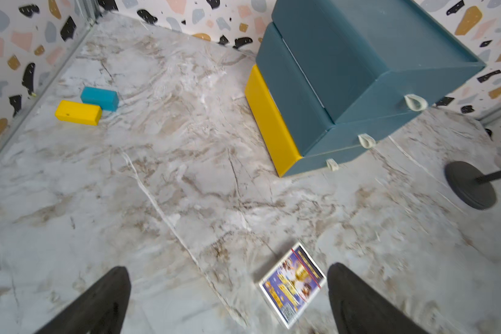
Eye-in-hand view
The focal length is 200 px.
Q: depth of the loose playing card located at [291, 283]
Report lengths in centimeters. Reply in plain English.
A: The z-distance from the camera to the loose playing card located at [291, 283] is 28.1 cm.
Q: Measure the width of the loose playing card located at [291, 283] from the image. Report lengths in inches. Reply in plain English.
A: The real width of the loose playing card located at [291, 283] is roughly 3.4 in.
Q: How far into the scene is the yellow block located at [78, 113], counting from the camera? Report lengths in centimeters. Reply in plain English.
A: In this image, the depth of the yellow block located at [78, 113] is roughly 33.0 cm.
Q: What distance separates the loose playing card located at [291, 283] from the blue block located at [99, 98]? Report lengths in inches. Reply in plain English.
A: The blue block located at [99, 98] lies at a distance from the loose playing card located at [291, 283] of about 15.6 in.
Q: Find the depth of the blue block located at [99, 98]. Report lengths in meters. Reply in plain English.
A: In this image, the depth of the blue block located at [99, 98] is roughly 0.339 m.
